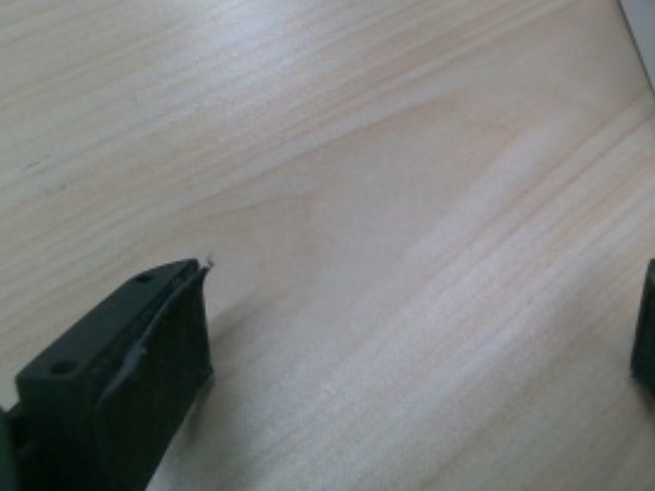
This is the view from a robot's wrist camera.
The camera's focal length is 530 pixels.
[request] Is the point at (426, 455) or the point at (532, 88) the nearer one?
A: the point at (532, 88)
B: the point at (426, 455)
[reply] B
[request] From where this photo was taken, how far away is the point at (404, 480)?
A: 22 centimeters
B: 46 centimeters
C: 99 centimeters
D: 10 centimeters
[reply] D
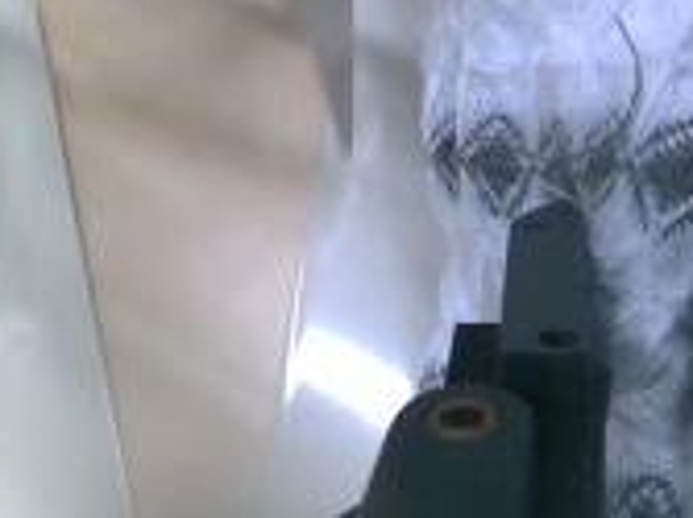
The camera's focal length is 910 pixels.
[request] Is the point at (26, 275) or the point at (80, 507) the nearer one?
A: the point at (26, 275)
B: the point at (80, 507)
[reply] B
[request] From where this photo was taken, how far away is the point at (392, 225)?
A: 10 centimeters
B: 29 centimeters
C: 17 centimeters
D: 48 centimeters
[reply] C
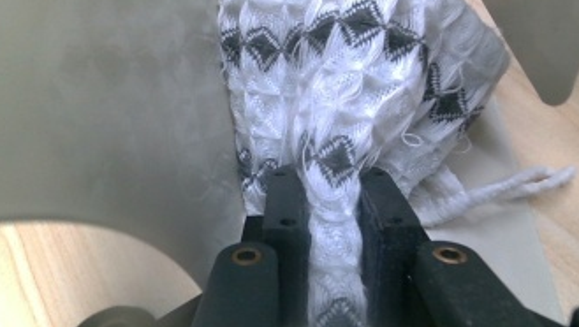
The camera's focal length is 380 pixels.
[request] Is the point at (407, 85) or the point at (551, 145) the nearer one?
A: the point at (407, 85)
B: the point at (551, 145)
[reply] A
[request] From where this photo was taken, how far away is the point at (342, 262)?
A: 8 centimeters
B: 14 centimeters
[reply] A
